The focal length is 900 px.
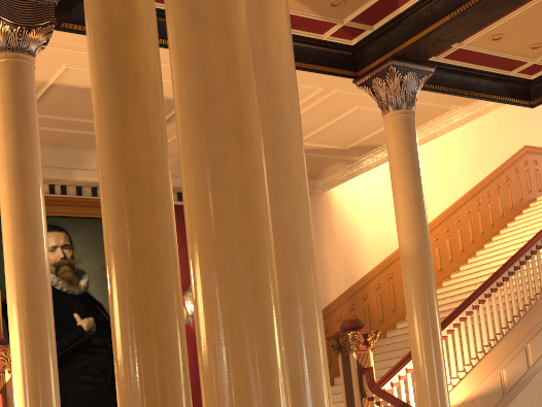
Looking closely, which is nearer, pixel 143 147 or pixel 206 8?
pixel 206 8

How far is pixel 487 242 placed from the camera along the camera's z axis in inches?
699

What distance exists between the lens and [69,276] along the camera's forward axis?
41.3 feet

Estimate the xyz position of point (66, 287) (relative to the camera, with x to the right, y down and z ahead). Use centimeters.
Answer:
(-281, 118, 1252)

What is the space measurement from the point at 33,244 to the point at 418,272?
4.17 m

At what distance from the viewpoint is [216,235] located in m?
3.54

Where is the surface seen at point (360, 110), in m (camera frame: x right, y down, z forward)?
(1.22, -1.25, 12.61)

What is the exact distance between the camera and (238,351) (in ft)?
11.2

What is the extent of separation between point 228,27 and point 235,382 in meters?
1.44

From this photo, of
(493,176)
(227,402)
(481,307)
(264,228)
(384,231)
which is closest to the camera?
(227,402)

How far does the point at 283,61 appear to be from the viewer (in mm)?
4986

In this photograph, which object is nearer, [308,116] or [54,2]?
[54,2]

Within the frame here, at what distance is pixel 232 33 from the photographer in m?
3.77

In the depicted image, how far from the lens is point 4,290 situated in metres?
12.1

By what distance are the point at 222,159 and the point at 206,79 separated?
1.09 feet

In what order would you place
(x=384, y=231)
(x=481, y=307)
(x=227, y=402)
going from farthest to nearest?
(x=384, y=231), (x=481, y=307), (x=227, y=402)

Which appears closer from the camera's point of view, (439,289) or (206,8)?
(206,8)

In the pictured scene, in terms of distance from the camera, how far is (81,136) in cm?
1240

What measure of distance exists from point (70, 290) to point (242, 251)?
9.46m

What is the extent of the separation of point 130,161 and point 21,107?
355 cm

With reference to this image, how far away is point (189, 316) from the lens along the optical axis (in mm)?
13340

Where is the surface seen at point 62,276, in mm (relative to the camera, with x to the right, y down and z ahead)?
(-2871, 1028, 12541)

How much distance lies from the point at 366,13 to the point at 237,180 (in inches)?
248
